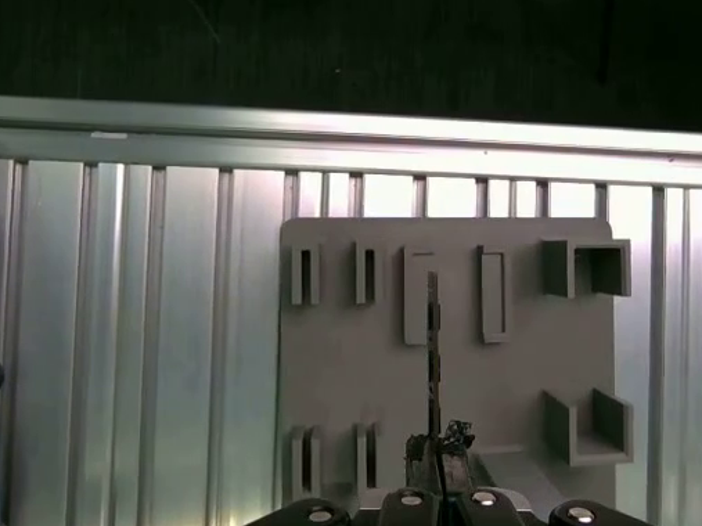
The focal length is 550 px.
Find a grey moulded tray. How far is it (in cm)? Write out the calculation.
Pixel: (529, 287)
Edge pixels: (280, 362), (614, 362)
Size in pixels = 614 - 280 = 334 px
Actual size ~ 20.6 cm
Distance = focal length * actual size / size in pixels = 550 * 20.6 / 334 = 33.9 cm
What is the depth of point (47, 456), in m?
0.315
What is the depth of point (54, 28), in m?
1.062
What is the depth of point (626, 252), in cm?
30.8
